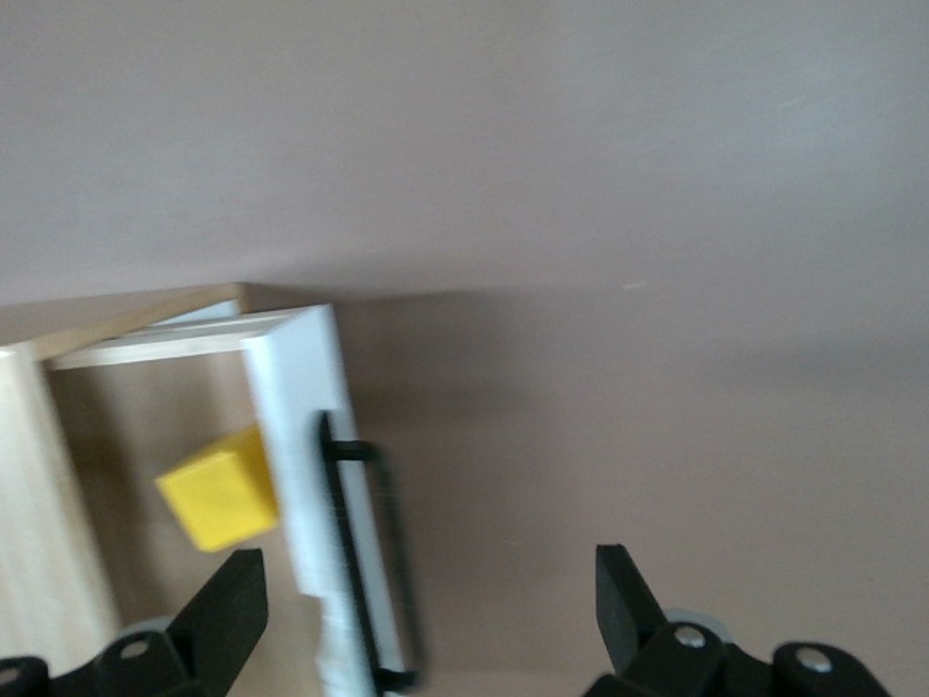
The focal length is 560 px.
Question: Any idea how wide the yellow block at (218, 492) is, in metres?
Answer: 0.059 metres

